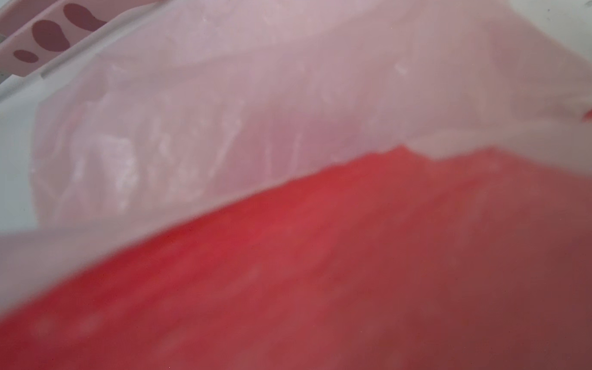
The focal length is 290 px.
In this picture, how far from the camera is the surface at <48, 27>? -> 18.5 cm
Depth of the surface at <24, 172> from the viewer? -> 20.6 cm
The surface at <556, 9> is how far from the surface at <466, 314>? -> 16.6 cm
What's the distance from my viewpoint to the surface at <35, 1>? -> 18.6 cm
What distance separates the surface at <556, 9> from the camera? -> 13.7 cm
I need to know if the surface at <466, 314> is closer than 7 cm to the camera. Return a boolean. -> False
